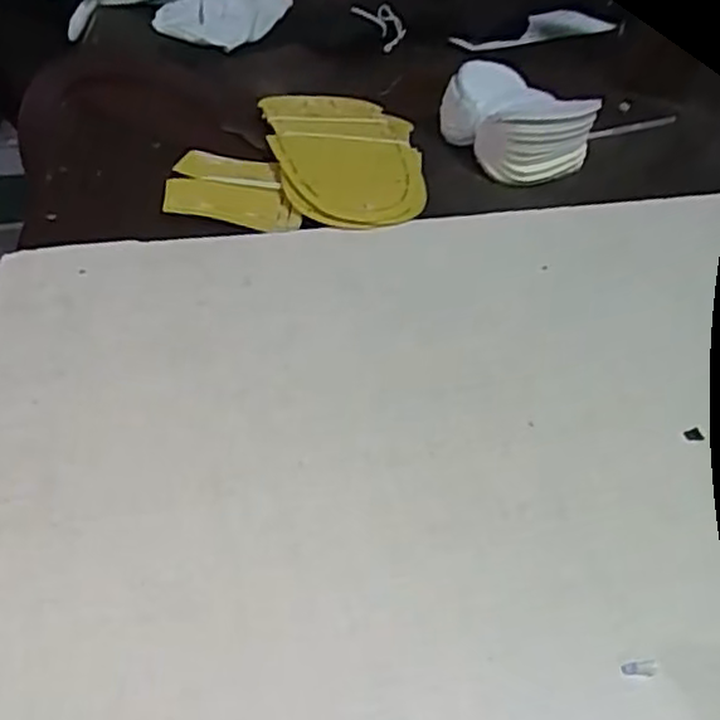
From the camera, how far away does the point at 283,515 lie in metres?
0.300

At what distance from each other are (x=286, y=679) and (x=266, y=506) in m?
0.070

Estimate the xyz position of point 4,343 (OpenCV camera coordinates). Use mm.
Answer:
(-166, -8, 356)

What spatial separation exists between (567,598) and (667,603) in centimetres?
4.0

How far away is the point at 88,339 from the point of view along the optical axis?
0.369 metres

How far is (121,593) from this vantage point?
10.60 inches

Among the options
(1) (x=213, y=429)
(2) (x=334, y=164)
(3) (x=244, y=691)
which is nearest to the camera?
(3) (x=244, y=691)

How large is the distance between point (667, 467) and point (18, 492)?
0.897 ft

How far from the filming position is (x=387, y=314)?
402mm

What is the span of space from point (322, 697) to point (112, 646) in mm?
72

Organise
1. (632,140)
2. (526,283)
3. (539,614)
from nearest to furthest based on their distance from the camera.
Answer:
(539,614)
(526,283)
(632,140)

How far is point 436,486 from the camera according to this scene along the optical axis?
1.048 feet

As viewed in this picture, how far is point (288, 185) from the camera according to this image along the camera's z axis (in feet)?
1.599

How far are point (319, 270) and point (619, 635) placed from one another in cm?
24.6

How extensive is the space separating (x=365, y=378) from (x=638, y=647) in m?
0.163

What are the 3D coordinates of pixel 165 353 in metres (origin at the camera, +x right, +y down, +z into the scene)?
(-0.094, -0.003, 0.366)

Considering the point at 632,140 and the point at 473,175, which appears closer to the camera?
the point at 473,175

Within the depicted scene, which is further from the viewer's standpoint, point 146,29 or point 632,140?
point 146,29

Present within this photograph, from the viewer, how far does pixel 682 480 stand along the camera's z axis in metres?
0.335

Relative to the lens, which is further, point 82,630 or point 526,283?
point 526,283

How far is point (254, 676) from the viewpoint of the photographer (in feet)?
0.824

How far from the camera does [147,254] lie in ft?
1.404

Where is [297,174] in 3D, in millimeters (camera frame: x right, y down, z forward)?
(-40, -120, 494)
